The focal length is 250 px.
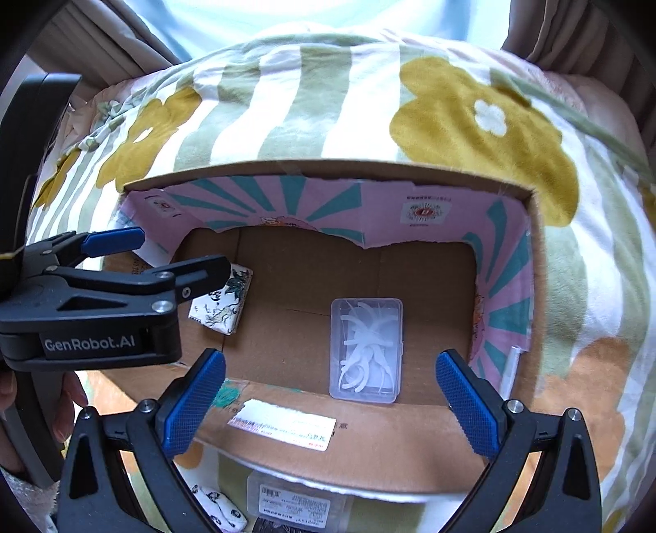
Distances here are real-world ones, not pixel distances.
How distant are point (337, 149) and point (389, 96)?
0.408 ft

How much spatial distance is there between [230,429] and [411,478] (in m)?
0.11

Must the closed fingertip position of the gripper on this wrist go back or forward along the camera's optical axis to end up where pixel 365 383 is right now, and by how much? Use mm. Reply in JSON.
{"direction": "forward", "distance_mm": 56}

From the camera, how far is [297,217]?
19.1cm

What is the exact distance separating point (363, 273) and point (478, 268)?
0.315 ft

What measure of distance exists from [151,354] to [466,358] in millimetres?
207

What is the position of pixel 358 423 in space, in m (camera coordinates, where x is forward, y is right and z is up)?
(0.148, 0.020, -0.096)

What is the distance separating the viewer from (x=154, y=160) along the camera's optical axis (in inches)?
10.78

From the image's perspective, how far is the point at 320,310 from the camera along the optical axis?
0.21m

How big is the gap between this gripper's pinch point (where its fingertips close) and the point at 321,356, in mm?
78

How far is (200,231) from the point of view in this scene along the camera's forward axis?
9.48 inches

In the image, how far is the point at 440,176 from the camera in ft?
0.36

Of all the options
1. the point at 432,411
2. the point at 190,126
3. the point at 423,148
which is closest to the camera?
the point at 432,411

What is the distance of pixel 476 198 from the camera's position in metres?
0.12

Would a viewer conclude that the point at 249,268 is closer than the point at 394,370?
No

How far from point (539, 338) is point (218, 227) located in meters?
0.26

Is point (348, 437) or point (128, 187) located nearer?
point (348, 437)

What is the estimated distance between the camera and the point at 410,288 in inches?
7.67

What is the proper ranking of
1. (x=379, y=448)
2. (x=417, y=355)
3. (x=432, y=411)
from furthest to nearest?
(x=417, y=355) → (x=432, y=411) → (x=379, y=448)

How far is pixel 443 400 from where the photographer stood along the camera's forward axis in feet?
0.56

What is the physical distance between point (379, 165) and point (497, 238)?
0.10 m

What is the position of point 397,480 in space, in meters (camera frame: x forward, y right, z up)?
(0.096, 0.036, -0.104)

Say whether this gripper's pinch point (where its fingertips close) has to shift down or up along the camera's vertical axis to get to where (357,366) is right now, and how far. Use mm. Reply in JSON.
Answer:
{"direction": "down", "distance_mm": 32}

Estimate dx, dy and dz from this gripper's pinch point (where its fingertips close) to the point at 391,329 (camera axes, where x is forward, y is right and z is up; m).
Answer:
(0.059, 0.048, -0.002)

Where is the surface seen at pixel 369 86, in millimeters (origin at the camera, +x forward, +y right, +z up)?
(254, 53, 254)

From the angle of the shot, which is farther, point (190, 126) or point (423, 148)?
point (190, 126)

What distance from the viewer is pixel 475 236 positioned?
163mm
